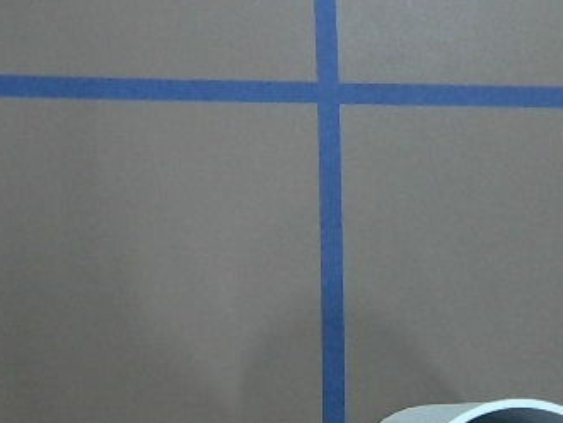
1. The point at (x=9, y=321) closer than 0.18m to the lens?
No.
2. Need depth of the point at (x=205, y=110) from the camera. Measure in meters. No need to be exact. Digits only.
0.36
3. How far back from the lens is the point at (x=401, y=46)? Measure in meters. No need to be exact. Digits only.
0.37
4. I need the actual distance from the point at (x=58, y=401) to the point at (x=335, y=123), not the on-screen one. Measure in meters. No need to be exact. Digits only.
0.17
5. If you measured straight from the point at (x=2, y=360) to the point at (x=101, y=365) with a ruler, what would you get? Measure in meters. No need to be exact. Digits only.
0.04
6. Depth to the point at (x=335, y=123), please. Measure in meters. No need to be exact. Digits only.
0.36
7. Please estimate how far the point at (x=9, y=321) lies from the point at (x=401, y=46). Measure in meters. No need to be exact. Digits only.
0.21
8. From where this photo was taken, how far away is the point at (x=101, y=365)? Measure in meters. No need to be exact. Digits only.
0.33
